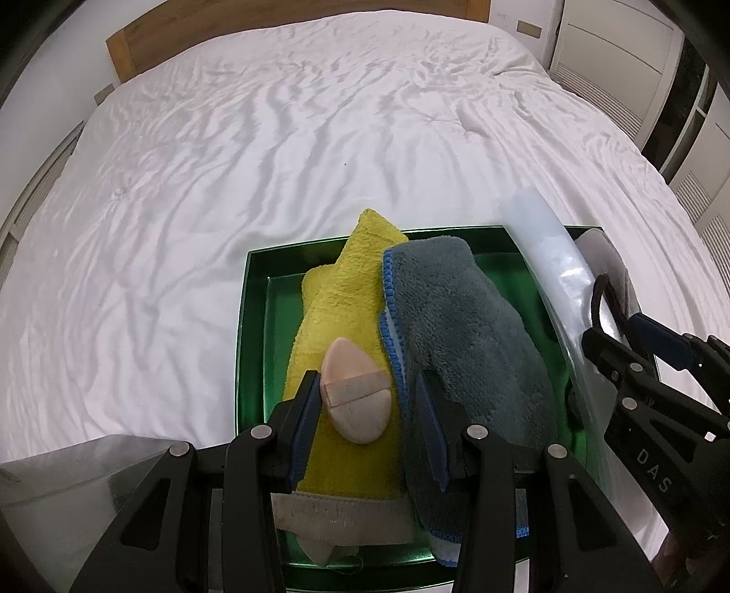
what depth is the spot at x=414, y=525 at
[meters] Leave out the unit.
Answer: 0.097
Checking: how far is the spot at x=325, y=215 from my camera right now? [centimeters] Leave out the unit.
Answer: 21.7
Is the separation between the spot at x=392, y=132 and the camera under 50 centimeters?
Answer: Yes
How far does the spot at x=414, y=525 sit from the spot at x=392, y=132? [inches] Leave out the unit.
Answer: 13.6
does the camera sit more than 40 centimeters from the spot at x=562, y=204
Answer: No
